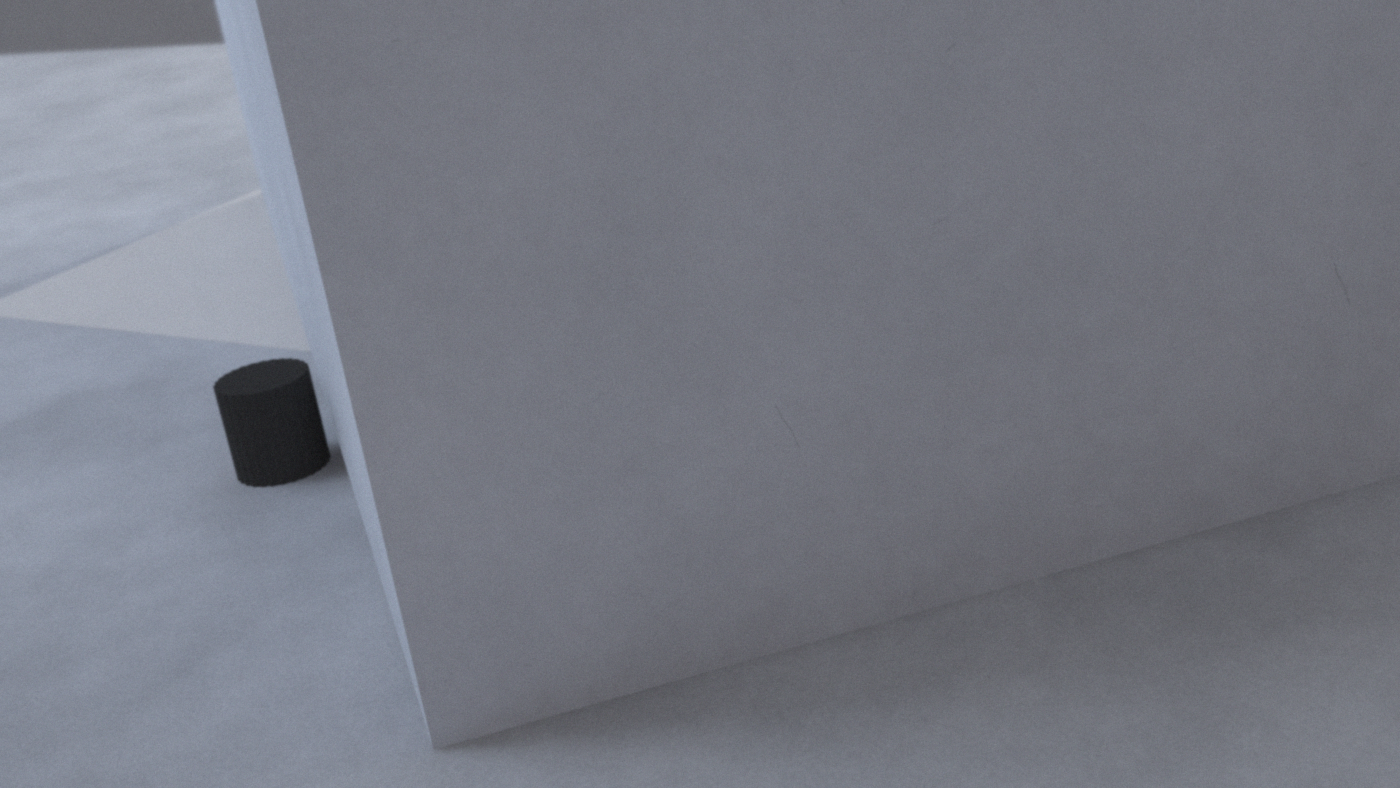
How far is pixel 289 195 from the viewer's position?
0.325 m

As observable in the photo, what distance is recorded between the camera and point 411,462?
0.921ft

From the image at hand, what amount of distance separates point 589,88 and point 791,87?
0.031m

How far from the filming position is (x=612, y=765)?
11.26 inches

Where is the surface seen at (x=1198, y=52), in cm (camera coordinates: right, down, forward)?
(8.0, -5.5, 29.6)

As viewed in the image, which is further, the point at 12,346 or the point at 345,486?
the point at 12,346

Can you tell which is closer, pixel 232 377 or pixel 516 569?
pixel 516 569

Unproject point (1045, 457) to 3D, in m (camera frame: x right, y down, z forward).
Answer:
(0.058, 0.011, 0.313)

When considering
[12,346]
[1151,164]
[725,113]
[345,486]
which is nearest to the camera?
[725,113]

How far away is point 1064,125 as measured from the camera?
294 millimetres

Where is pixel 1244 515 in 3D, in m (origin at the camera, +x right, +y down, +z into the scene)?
(0.097, 0.022, 0.328)

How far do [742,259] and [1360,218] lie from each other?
0.110m

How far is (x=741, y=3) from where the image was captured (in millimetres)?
272

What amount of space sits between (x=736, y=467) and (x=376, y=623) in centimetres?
8.5

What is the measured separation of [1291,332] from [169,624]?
213mm

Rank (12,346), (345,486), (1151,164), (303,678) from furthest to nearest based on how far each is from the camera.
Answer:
(12,346) > (345,486) > (303,678) > (1151,164)

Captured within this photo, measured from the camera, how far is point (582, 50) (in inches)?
10.54

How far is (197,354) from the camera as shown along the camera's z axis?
19.77 inches

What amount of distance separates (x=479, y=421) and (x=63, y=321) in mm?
310

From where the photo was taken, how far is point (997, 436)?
30.9 cm

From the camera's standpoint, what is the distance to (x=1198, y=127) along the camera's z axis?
0.986 feet

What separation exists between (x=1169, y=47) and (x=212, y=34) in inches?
123.58
